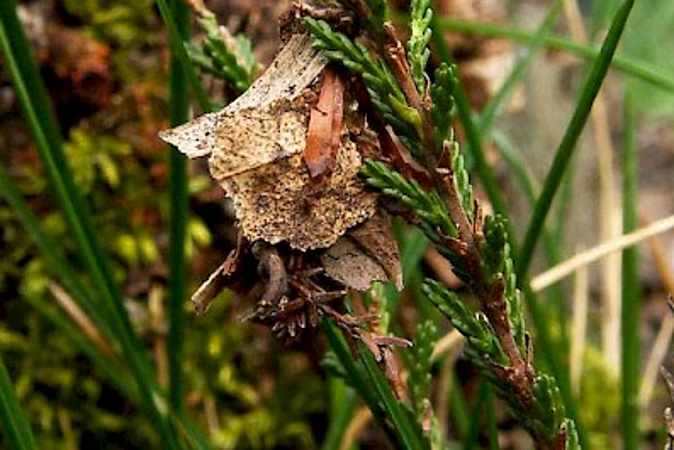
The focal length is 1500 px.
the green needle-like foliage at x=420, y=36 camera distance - 0.13 m
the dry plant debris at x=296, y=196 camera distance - 0.13 m
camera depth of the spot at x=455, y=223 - 0.13 m
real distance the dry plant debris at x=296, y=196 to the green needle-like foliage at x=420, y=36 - 0.02 m
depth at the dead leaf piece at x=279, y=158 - 0.13 m
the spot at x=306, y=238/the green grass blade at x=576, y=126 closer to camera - the spot at x=306, y=238
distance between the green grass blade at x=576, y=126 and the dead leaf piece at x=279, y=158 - 0.04 m
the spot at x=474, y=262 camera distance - 0.13 m
